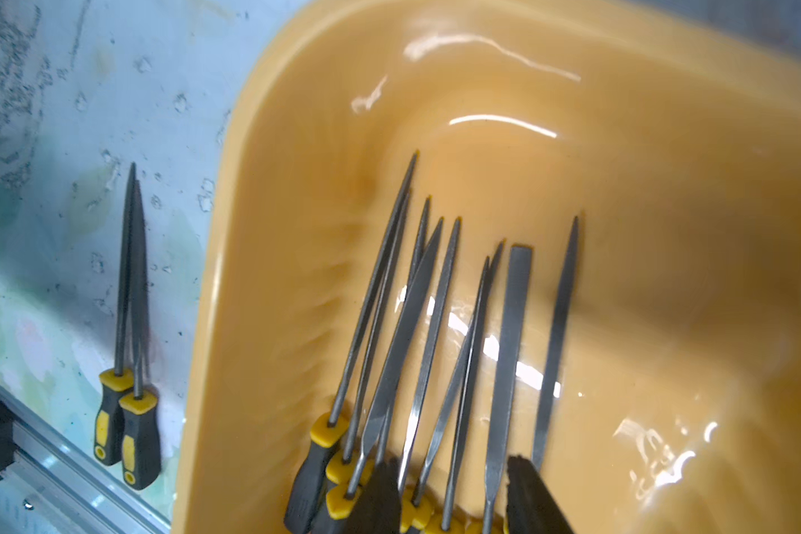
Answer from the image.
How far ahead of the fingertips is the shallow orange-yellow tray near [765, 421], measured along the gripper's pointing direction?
0.023 m.

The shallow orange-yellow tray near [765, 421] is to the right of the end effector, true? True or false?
True.

